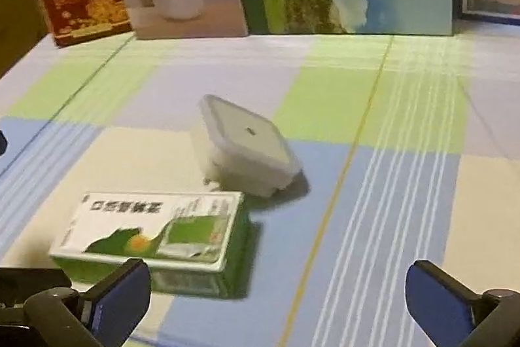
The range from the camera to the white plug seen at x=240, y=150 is 285 mm.
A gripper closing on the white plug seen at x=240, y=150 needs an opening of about 70 mm.
